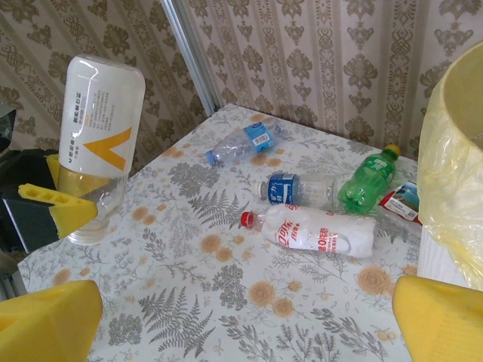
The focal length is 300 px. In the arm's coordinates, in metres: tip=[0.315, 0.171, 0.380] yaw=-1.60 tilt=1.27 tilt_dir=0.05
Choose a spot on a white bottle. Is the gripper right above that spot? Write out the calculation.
White bottle: at (104, 90)
Going straight down, the gripper lands: below the picture
Offset right in the picture: about -0.120 m
Offset up in the picture: about 0.194 m
Picture right, in the arm's axes = (cos(yaw), sin(yaw)) = (cos(-1.60), sin(-1.60)) = (-0.029, -1.000)
Picture up, in the arm's axes = (-sin(yaw), cos(yaw)) = (1.000, -0.029)
Move = offset right * picture right + offset up * picture up = -0.120 * (-0.029, -1.000) + 0.194 * (1.000, -0.029) = (0.197, 0.114) m
Target = tip + move = (0.315, 0.171) + (0.197, 0.114) = (0.512, 0.285) m
Distance to move = sqrt(0.197^2 + 0.114^2) = 0.228 m
Lined up (within 0.02 m)? 0.228 >= 0.02, so no
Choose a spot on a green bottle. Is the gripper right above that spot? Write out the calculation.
Green bottle: at (359, 192)
Going straight down, the gripper lands: below the picture
Offset right in the picture: about 0.126 m
Offset up in the picture: about 0.306 m
Picture right, in the arm's axes = (cos(yaw), sin(yaw)) = (cos(-1.60), sin(-1.60)) = (-0.029, -1.000)
Picture up, in the arm's axes = (-sin(yaw), cos(yaw)) = (1.000, -0.029)
Move = offset right * picture right + offset up * picture up = 0.126 * (-0.029, -1.000) + 0.306 * (1.000, -0.029) = (0.302, -0.135) m
Target = tip + move = (0.315, 0.171) + (0.302, -0.135) = (0.617, 0.036) m
Distance to move = sqrt(0.302^2 + (-0.135)^2) = 0.331 m
Lined up (within 0.02 m)? 0.331 >= 0.02, so no
